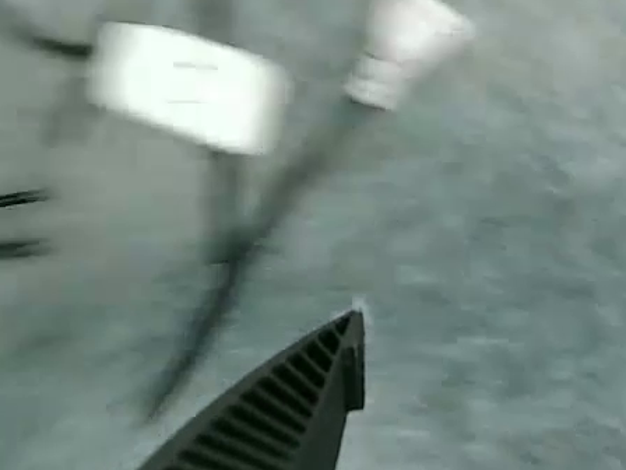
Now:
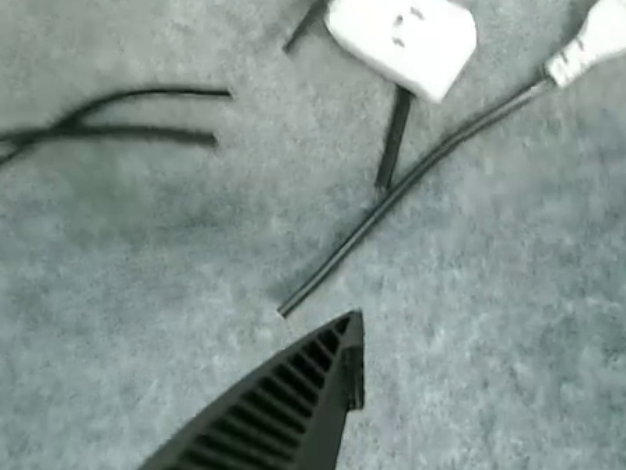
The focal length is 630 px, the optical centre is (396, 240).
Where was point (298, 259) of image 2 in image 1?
[154, 360]
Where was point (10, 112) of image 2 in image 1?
out of view
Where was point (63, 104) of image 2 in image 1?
out of view
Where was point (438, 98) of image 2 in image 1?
[251, 153]
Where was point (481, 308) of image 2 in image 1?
hidden
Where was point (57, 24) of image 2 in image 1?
out of view
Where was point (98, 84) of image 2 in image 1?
out of view
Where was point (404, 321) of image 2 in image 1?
hidden
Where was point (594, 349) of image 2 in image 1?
[481, 386]
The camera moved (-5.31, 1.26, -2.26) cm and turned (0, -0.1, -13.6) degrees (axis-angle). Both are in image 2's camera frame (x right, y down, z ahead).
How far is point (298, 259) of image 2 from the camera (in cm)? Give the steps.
Same point in image 1: (154, 360)
Lens distortion: small
With the camera's turn undone = (154, 360) rotated by (0, 0.1, 13.6) degrees = (134, 300)
Parallax in x = 134 − 298 = -164 px
Pixels from centre = 134 − 396 = -262 px
Depth = (focal length × move right − pixels from centre × move ahead) ÷ parallax = (630 × (-5.31) − (-262) × (-2.26)) ÷ (-164) = (-3345.3 − 592.12) ÷ (-164) = -3937.42 ÷ (-164) = 24.0 cm
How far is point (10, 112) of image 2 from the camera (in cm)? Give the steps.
Same point in image 1: out of view, so can't triangulate
Estimated depth ≈ 26.3 cm
